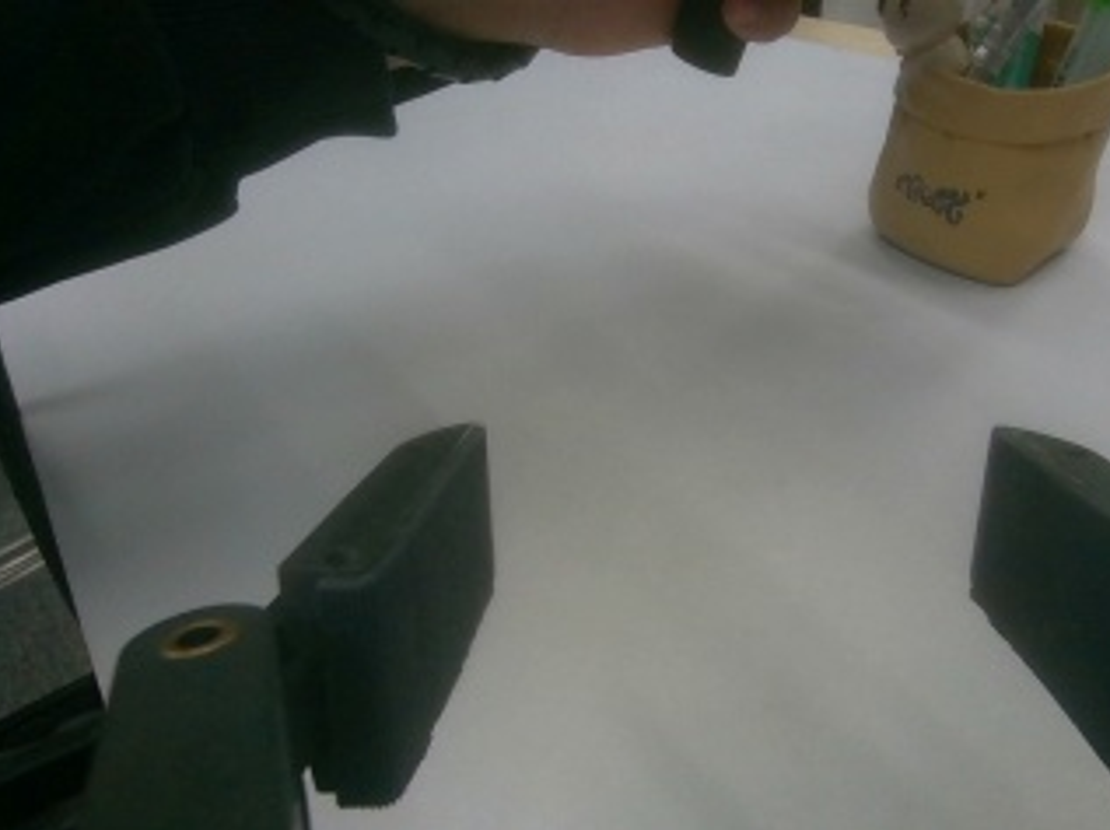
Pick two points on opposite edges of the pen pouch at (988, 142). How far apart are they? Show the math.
Real size ≈ 7.4 cm
Endpoints: (896, 115), (1094, 174)
Size in pixels = sqrt((1094 - 896)^2 + (174 - 115)^2) = 207 px
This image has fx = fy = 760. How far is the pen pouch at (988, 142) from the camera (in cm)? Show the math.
Distance = focal length * real size / size in pixels = 760 * 7.4 / 207 = 27.2 cm
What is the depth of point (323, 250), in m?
0.384
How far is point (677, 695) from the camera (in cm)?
19.1
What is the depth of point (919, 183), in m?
0.293
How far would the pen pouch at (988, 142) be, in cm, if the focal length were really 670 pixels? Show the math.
Distance = focal length * real size / size in pixels = 670 * 7.4 / 207 = 24.0 cm
